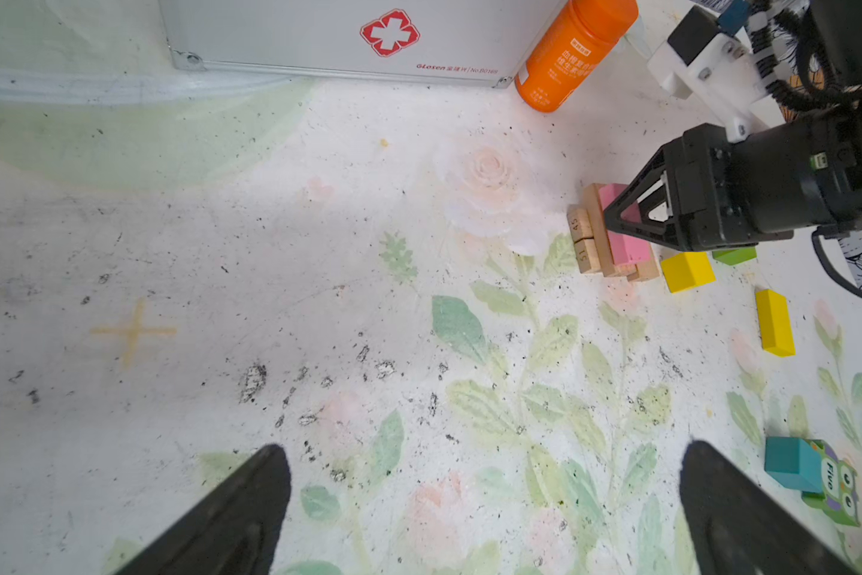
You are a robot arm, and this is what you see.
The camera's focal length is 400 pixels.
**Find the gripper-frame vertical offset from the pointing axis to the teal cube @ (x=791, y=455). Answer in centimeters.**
down 22.8

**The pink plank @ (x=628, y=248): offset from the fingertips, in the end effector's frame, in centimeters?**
right 11.2, then down 5.9, then forward 21.4

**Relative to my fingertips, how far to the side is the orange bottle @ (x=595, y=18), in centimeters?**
right 8.6

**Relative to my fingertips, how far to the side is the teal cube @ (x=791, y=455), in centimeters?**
right 26.8

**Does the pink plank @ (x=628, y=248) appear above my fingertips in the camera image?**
Yes.

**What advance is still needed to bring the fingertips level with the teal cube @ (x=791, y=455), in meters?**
0.171

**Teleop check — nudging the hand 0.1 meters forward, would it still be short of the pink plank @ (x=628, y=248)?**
Yes.

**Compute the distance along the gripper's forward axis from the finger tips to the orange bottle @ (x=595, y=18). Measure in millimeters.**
281

